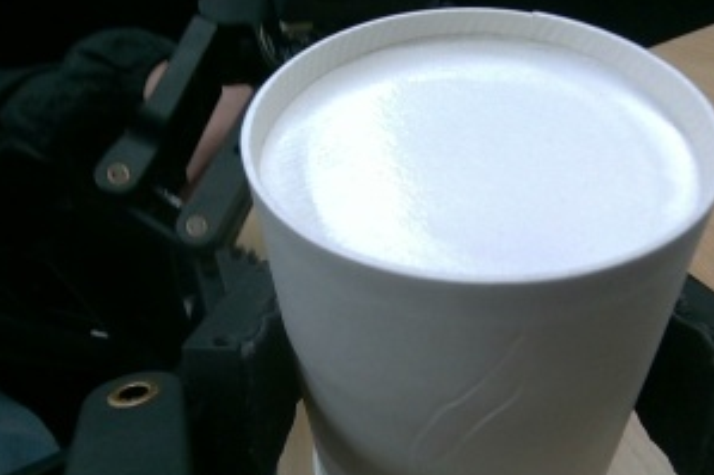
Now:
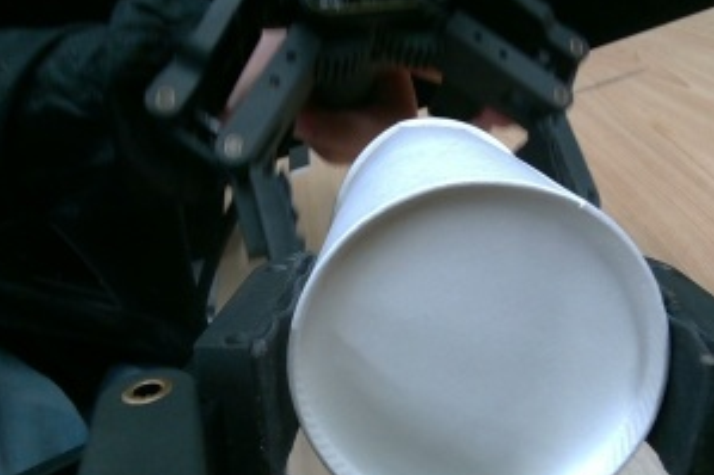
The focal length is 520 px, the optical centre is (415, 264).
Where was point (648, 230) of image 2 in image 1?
hidden
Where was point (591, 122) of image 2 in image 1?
hidden
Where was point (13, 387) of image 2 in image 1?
out of view
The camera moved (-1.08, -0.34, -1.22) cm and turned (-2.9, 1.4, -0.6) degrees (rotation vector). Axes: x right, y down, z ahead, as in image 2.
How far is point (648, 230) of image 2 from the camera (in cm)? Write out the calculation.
Same point in image 1: hidden, so can't triangulate
Depth ≈ 30.8 cm
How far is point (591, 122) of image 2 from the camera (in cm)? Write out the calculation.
Same point in image 1: hidden, so can't triangulate
Depth ≈ 41.3 cm
